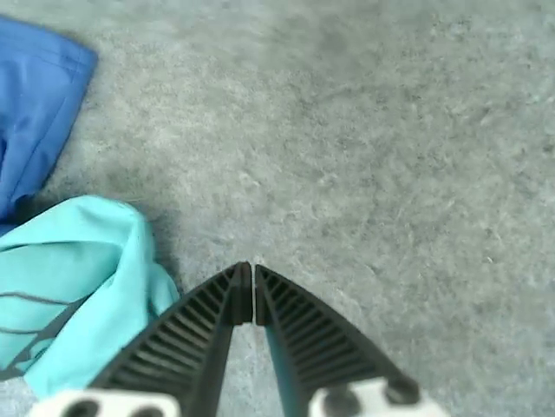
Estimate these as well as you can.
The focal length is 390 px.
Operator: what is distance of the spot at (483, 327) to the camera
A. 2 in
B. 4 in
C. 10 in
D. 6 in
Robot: C.
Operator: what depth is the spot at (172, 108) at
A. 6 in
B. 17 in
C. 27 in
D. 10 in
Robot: D.
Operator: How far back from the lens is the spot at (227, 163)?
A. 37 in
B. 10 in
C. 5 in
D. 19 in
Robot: B.
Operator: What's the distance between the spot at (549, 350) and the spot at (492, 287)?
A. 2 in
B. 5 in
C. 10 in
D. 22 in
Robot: A.
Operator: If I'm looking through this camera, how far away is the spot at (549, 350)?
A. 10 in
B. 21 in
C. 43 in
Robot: A.
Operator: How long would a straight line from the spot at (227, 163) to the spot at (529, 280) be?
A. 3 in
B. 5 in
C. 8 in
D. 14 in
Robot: C.
